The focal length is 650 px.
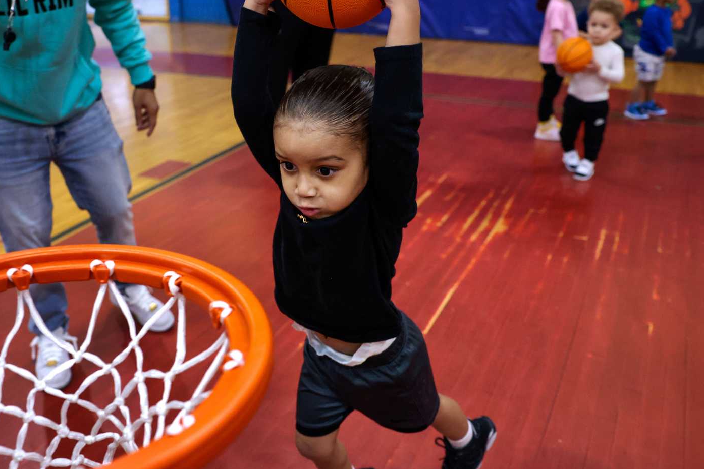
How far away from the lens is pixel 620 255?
3.44 metres

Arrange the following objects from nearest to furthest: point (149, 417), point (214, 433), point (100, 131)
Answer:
point (214, 433) < point (149, 417) < point (100, 131)

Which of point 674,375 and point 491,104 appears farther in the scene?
point 491,104

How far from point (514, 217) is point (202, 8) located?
989 centimetres

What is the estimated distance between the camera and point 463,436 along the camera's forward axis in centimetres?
191

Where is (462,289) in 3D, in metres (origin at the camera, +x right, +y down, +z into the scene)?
(0.51, 0.26, 3.09)

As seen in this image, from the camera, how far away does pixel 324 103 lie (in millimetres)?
1292

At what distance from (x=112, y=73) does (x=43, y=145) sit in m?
5.96

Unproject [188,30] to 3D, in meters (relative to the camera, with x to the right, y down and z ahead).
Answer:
(-2.89, -3.62, 11.17)

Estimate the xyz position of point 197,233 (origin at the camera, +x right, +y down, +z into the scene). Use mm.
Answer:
(-864, -7, 3546)

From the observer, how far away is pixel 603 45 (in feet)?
13.8

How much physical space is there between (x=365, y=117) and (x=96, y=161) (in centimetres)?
134

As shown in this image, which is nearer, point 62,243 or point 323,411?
point 323,411

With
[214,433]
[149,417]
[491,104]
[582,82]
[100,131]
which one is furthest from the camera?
[491,104]

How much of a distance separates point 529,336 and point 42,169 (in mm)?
2008

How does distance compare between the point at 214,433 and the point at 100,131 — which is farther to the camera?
the point at 100,131

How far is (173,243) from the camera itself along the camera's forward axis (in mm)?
3416

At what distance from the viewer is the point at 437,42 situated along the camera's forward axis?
9.85 meters

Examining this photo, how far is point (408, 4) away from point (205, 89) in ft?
20.1

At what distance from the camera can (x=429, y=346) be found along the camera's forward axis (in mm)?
2646

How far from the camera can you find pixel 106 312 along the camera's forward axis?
9.38 ft

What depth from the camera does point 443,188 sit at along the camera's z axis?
4.29 m

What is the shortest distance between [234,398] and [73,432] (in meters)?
0.81
